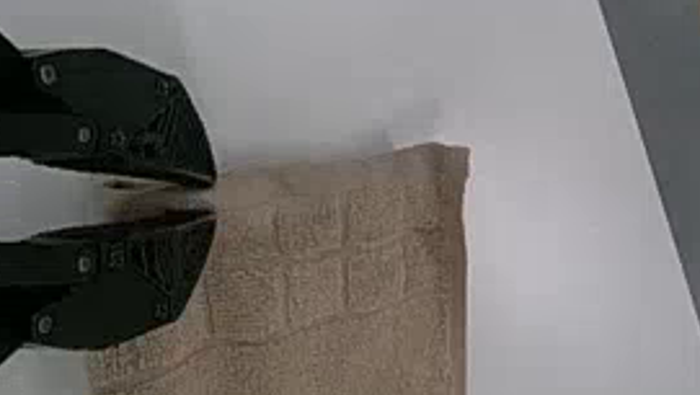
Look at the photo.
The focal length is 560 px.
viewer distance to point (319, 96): 24 cm.
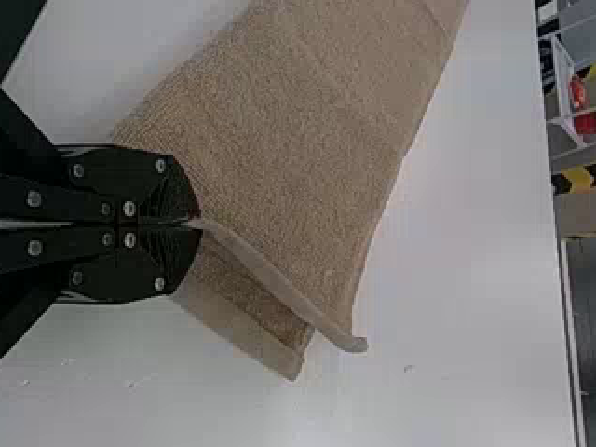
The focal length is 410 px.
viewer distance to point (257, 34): 27 cm.
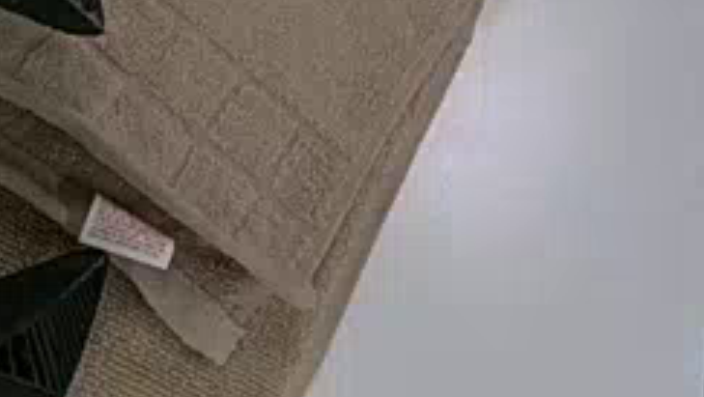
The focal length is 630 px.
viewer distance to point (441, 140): 30 cm.
